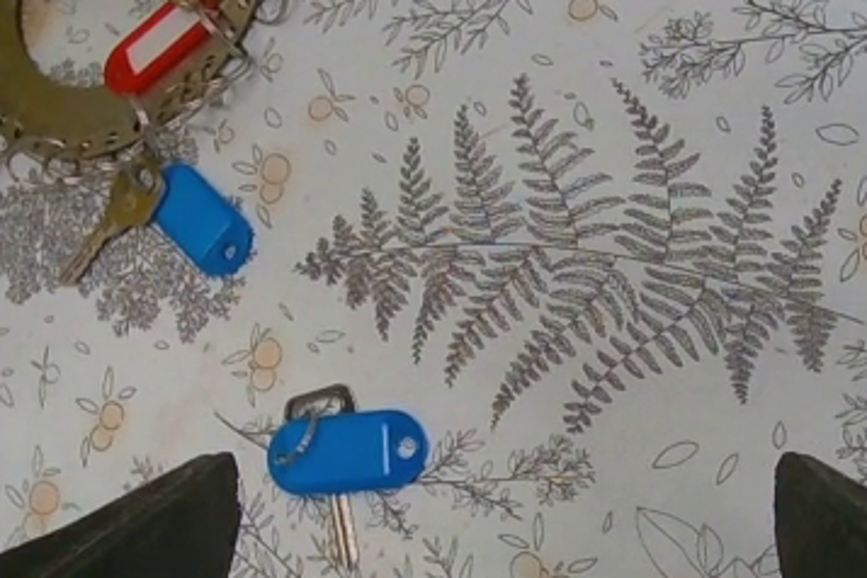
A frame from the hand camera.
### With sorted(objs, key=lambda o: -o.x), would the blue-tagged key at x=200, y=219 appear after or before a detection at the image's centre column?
after

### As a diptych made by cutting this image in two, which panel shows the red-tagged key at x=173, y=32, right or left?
left

